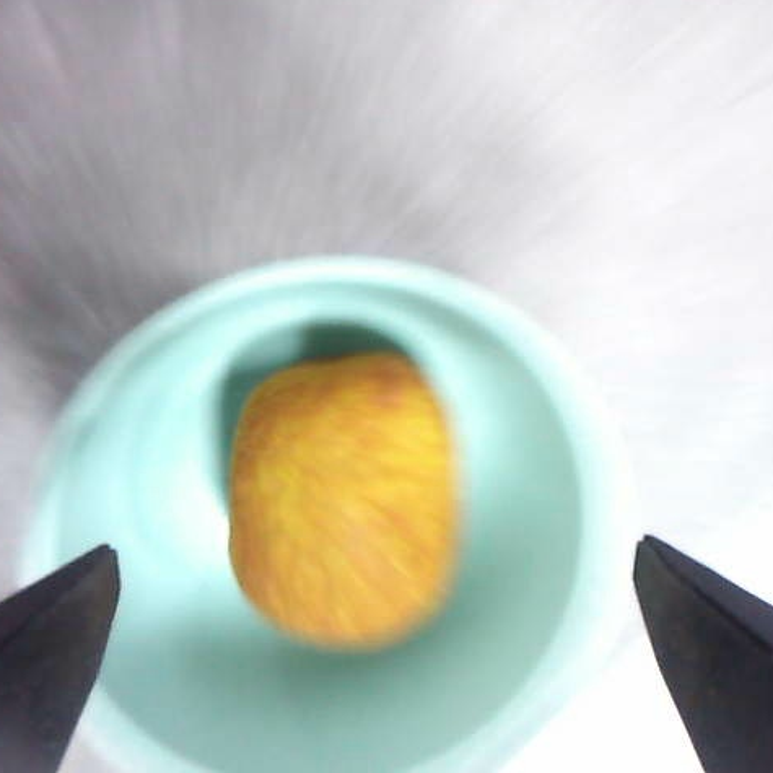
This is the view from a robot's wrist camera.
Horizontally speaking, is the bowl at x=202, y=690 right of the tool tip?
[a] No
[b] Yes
a
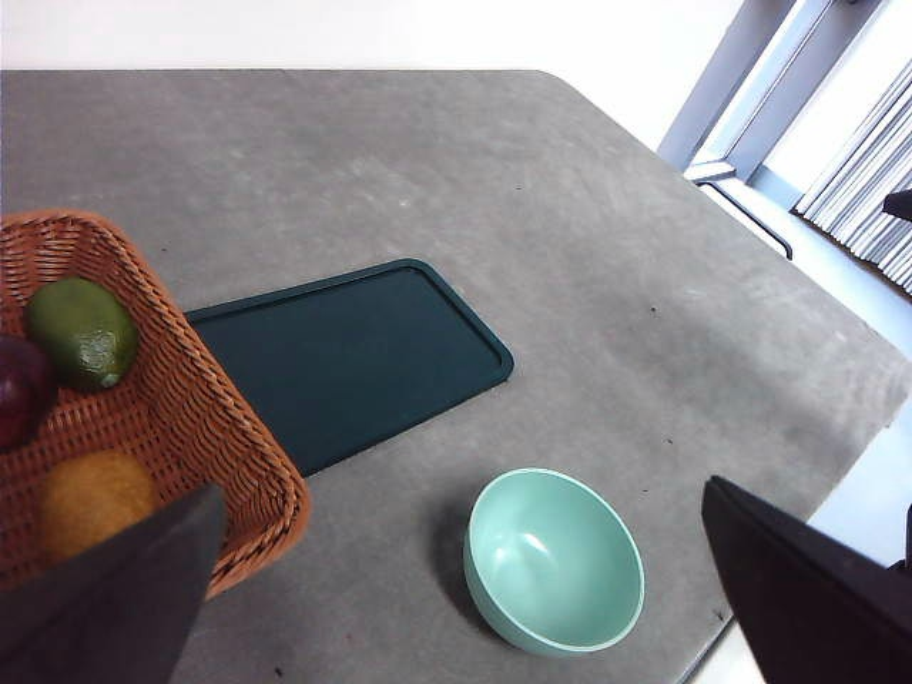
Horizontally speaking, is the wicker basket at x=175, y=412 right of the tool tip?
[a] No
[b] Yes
a
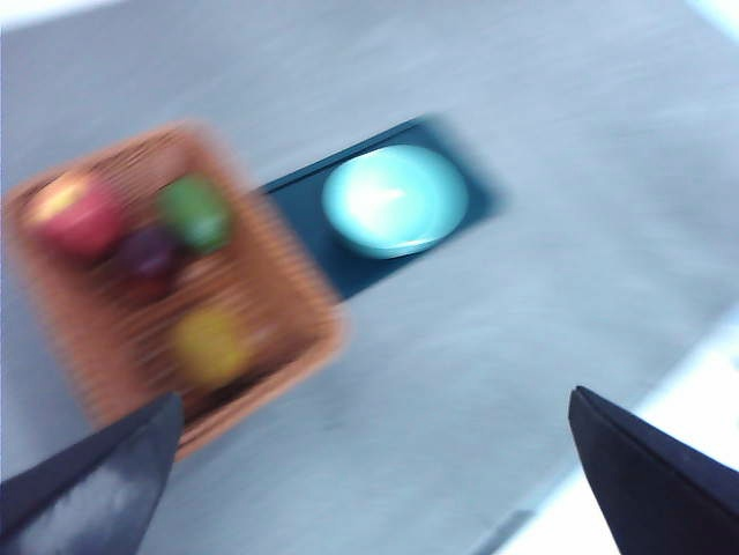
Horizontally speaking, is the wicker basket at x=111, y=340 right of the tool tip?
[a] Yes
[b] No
b
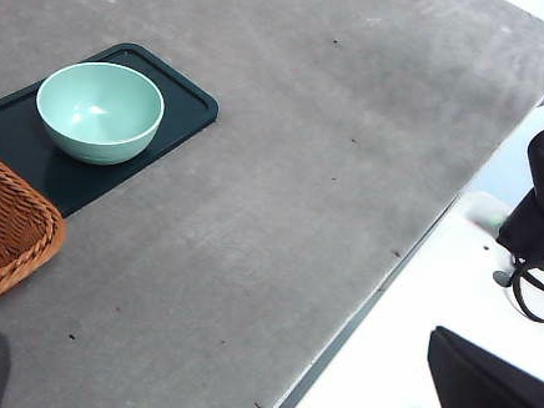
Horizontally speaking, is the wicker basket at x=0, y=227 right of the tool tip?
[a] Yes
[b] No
b
